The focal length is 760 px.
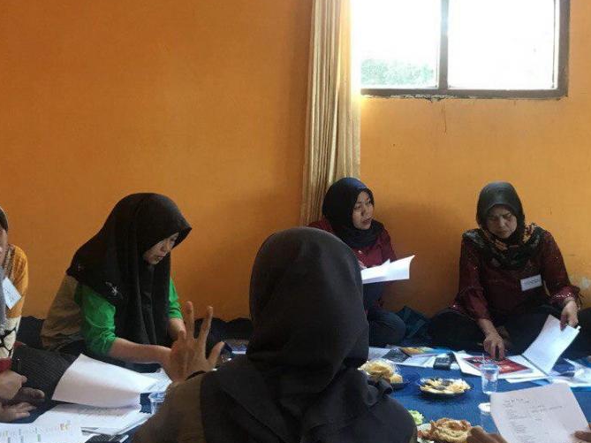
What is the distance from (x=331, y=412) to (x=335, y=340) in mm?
116

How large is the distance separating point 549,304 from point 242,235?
1.80 m

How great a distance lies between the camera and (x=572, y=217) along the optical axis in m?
4.40

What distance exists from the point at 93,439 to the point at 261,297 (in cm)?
141

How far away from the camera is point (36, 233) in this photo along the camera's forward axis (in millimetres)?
4599

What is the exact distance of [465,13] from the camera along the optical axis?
173 inches

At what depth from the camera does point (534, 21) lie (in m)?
4.39

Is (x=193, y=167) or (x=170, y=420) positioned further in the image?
(x=193, y=167)

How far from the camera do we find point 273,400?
1.26 meters

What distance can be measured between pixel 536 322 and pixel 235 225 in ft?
5.98

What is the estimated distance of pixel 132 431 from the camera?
2611mm

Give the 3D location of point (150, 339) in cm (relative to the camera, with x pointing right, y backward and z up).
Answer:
(-60, -325, -49)

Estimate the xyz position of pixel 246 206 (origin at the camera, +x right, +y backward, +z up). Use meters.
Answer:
(-0.28, -4.55, 0.09)

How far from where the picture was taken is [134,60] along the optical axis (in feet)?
14.8

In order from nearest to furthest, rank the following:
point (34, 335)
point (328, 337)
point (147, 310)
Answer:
1. point (328, 337)
2. point (147, 310)
3. point (34, 335)

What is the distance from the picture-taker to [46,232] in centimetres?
459

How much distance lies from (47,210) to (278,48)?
165cm

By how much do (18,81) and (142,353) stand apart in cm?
229

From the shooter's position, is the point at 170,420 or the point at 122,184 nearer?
the point at 170,420

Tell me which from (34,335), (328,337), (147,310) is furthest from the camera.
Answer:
(34,335)

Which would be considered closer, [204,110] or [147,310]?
[147,310]

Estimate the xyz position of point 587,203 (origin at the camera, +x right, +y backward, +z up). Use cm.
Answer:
(172, -439, 10)

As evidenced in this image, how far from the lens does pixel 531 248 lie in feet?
13.3
